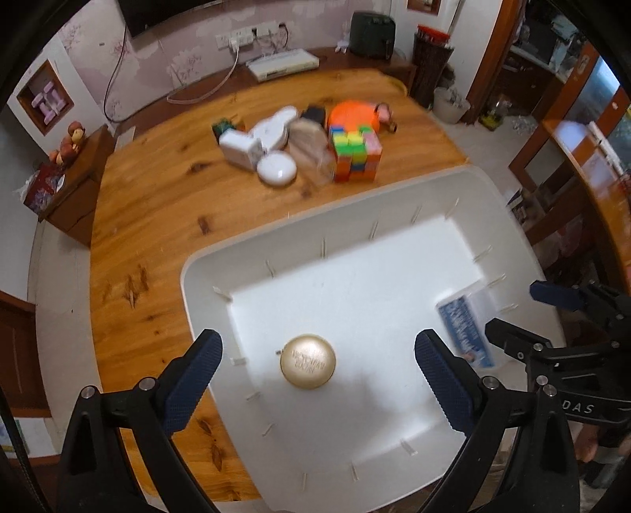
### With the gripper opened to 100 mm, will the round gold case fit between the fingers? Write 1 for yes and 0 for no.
1

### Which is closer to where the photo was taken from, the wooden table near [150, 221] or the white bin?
white bin

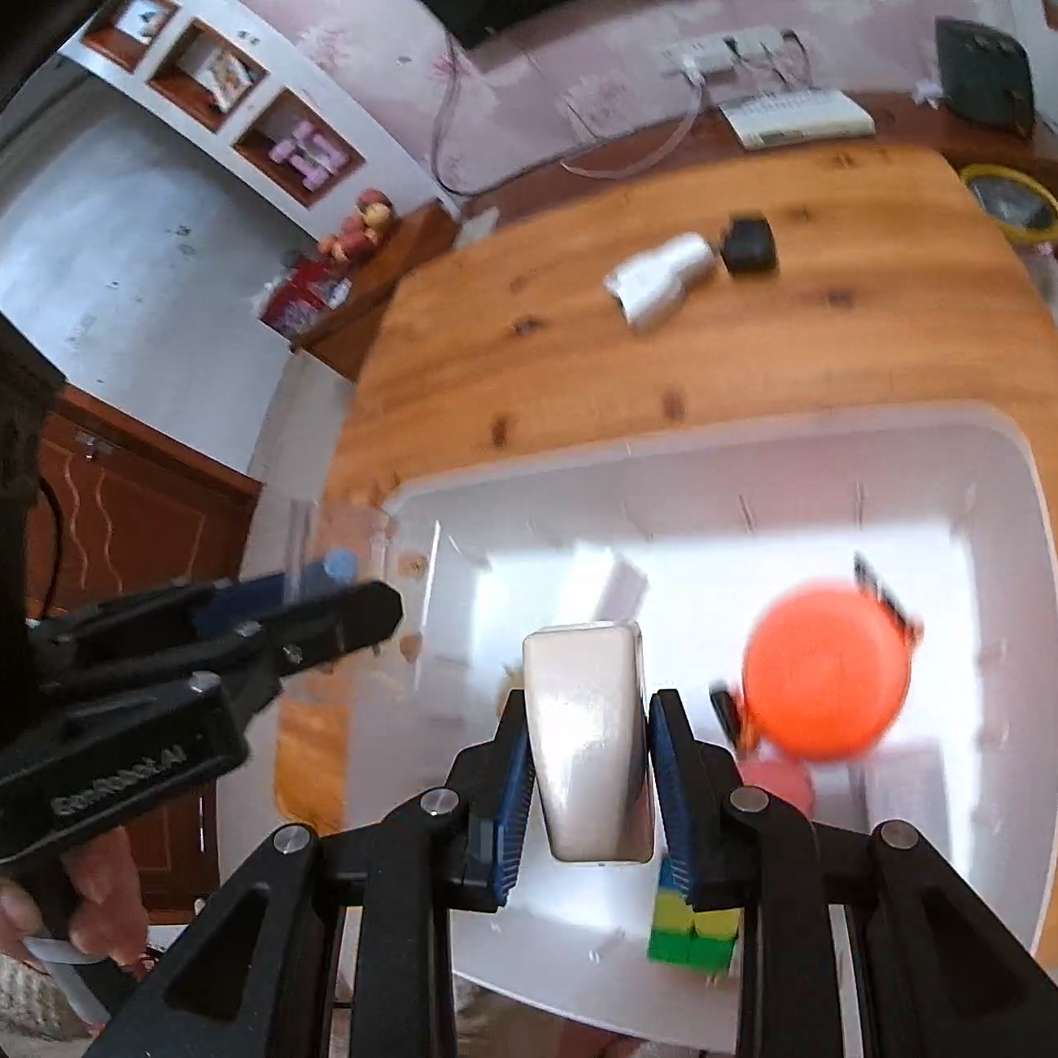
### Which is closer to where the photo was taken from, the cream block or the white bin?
cream block

